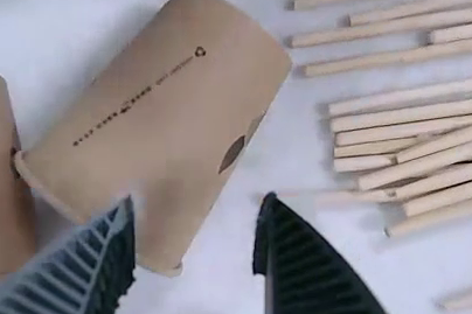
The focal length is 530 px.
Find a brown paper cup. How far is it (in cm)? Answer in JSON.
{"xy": [161, 127], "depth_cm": 16.6}
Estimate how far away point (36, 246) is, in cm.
21.0
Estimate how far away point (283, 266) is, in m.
0.102
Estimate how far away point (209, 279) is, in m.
0.216
